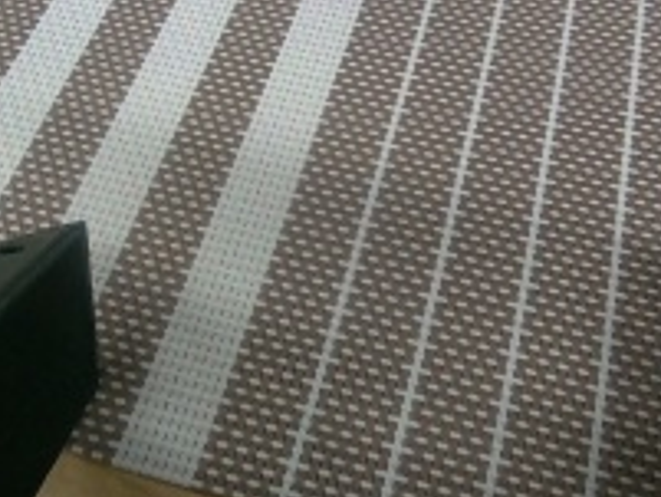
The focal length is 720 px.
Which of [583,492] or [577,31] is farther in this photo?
[577,31]

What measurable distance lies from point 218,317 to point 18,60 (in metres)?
0.063

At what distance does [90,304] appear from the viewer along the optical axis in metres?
0.088

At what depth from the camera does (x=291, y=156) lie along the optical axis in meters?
0.117

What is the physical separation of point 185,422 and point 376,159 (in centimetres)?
5.1

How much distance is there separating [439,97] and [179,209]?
0.048 m

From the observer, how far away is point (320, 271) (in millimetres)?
108

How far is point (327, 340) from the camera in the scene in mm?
103

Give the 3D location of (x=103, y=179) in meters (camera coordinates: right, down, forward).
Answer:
(-0.037, -0.011, 0.115)

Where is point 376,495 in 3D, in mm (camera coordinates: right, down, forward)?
(6, 32, 94)

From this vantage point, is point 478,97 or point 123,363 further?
point 478,97

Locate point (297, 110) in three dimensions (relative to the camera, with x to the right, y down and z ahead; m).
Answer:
(-0.006, -0.024, 0.121)

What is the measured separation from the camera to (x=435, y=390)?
100 mm

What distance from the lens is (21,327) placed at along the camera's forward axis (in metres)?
0.071

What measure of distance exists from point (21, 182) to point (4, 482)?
2.35 inches

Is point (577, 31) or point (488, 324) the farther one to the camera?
point (577, 31)

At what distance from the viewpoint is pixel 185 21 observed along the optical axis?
13.0 centimetres

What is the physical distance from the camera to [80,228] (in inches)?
3.40

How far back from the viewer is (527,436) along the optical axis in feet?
0.320

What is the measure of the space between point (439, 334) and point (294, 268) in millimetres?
24
